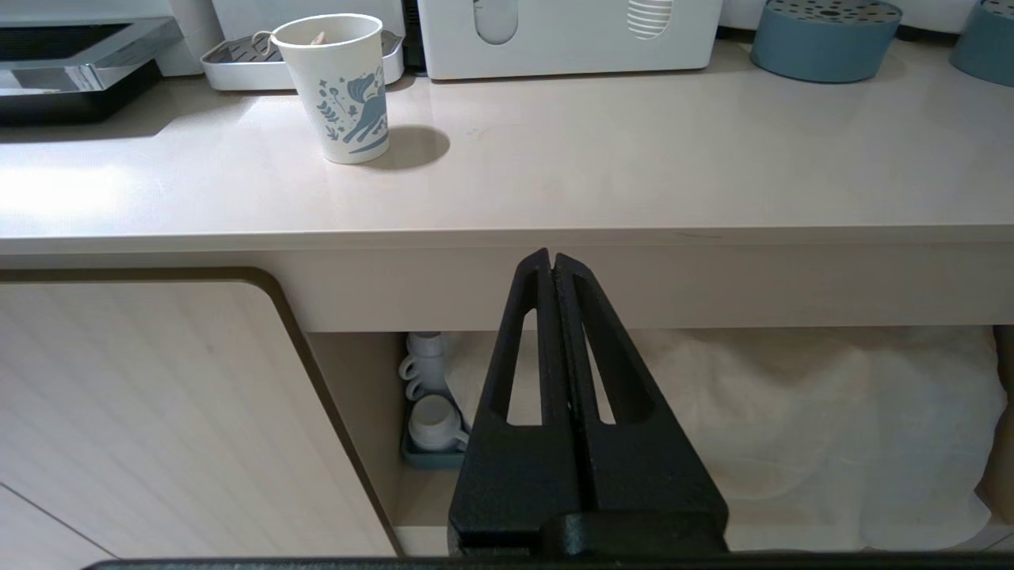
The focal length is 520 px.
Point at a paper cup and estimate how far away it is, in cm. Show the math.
Location: (336, 68)
Edges: (297, 91), (384, 86)
Span in pixels = √((384 − 297)² + (91 − 86)²) = 87 px
True span ≈ 6.0 cm
Depth = focal length × true span ÷ span in pixels = 520 × 6.0 ÷ 87 = 35.9 cm
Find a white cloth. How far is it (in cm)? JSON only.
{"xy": [840, 418], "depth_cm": 62.6}
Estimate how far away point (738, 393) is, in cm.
62.7
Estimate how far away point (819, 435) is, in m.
0.64
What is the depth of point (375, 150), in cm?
40.1
